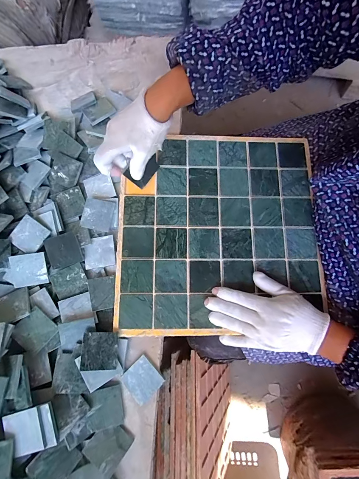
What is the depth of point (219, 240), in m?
0.390
